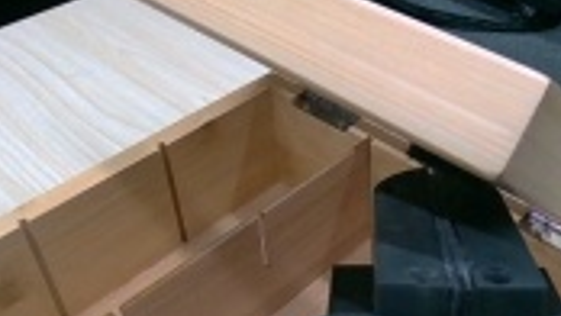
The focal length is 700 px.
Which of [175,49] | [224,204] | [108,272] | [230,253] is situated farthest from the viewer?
[175,49]

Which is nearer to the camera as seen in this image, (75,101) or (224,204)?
(224,204)

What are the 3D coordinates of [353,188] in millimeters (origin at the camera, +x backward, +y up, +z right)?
(-333, -15, 35)

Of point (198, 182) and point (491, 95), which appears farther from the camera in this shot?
point (198, 182)

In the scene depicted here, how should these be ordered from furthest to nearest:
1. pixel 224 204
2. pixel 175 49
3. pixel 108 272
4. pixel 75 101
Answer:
pixel 175 49 > pixel 75 101 > pixel 224 204 > pixel 108 272

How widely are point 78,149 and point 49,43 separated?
0.147 meters

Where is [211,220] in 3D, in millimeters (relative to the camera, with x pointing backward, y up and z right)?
(-383, -34, -36)

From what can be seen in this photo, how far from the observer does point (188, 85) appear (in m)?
0.517

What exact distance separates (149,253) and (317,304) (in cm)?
8.9

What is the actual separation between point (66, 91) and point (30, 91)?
25 mm

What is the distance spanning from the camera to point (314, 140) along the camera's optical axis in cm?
35.8

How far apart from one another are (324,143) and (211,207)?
0.233ft

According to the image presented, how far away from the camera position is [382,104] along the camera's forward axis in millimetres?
83

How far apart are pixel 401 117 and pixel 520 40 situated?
1.817 meters

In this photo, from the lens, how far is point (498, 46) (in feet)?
5.746

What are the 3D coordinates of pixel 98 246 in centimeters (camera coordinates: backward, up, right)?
(-33.5, -4.1, -8.3)

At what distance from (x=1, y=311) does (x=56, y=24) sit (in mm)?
341

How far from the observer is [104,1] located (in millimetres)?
628

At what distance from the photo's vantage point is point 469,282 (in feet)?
0.247

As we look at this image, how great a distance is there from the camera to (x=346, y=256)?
0.359 metres

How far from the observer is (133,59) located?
0.551m

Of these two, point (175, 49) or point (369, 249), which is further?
point (175, 49)

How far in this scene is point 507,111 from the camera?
2.94 inches
